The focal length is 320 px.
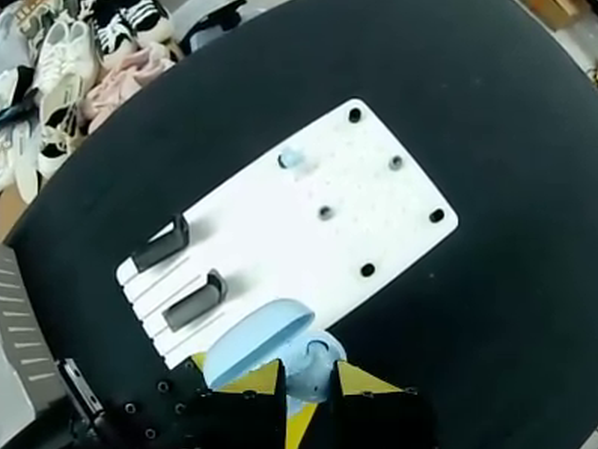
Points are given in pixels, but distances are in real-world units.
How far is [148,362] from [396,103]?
36.3 cm

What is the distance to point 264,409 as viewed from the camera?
7.7 centimetres

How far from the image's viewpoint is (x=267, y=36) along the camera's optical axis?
1.087 ft

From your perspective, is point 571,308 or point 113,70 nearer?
point 571,308

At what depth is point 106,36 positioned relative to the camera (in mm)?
593

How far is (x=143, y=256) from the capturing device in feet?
0.834

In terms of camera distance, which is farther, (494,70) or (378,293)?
(494,70)

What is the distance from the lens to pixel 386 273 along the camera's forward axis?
0.864 feet

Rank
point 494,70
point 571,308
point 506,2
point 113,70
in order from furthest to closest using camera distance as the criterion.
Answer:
point 113,70, point 506,2, point 494,70, point 571,308

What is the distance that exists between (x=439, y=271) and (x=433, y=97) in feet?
0.606

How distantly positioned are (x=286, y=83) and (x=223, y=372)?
0.967 ft

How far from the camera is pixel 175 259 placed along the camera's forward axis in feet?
0.911

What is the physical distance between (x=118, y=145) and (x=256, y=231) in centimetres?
20.3

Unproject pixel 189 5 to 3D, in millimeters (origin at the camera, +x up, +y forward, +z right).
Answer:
(1147, 1296, -576)

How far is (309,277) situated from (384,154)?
13.3cm

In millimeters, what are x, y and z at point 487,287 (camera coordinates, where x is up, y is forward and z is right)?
(-58, 260, 179)

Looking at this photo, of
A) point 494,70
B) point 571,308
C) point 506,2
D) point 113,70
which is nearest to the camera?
point 571,308

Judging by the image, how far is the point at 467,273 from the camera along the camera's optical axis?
0.867ft

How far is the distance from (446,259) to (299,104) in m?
0.209

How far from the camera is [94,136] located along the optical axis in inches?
12.82

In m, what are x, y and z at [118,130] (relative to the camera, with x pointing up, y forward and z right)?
(0.114, 0.323, -0.214)

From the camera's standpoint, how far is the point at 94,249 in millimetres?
296
